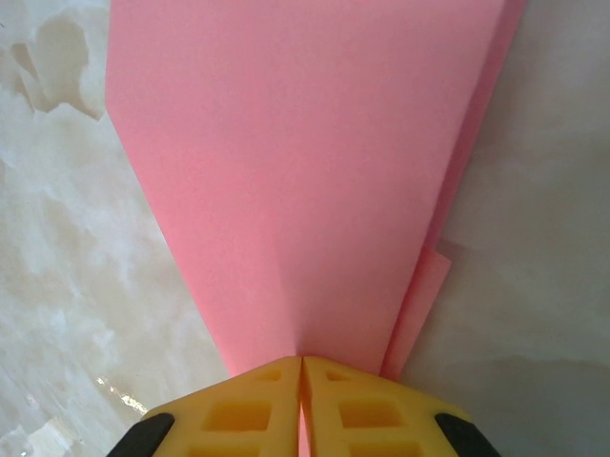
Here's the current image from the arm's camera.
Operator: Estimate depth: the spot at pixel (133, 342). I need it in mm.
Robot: 125 mm
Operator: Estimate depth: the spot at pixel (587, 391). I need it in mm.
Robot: 63 mm
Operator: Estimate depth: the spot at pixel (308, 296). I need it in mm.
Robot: 86 mm
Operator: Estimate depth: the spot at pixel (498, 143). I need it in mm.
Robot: 60 mm
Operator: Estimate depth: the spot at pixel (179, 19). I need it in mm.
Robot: 83 mm
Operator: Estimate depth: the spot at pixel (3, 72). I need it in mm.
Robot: 124 mm
